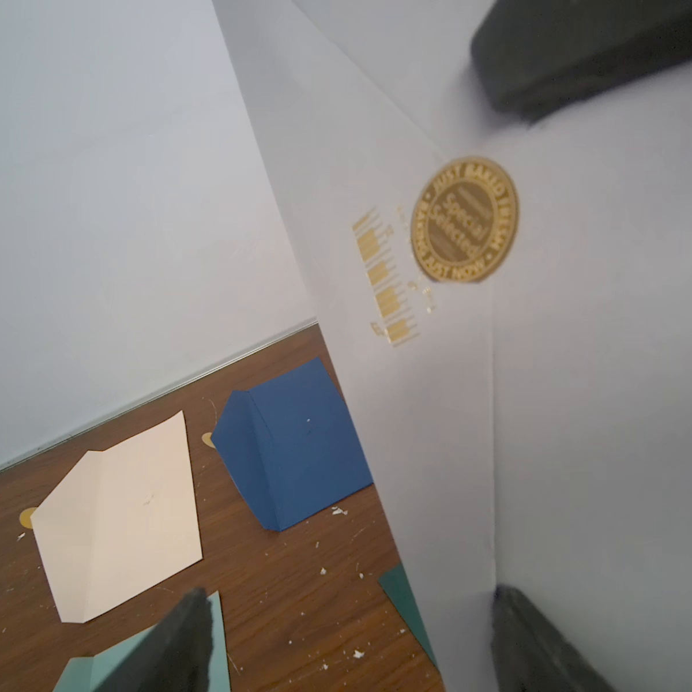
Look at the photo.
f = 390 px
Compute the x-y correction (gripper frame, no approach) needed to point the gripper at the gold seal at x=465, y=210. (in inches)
In the tool frame, pointing the fingers straight at the gold seal at x=465, y=210 calls for a shift of 1.0 in to the right and 3.2 in up.
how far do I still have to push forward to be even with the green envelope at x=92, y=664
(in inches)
4.8 in in the pointing direction.
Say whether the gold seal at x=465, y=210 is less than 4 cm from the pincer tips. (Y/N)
N
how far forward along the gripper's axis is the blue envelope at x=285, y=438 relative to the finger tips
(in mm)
300 mm in the pointing direction.
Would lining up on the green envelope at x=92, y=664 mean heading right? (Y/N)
N
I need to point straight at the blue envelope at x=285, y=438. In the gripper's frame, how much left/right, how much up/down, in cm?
The alignment correction needed for the blue envelope at x=285, y=438 in the gripper frame is 7.2 cm to the left and 16.9 cm down.
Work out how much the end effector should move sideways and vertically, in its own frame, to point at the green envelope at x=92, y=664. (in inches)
Go 8.3 in to the left and 9.9 in down.
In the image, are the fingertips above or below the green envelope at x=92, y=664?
In the image, the fingertips are above the green envelope at x=92, y=664.
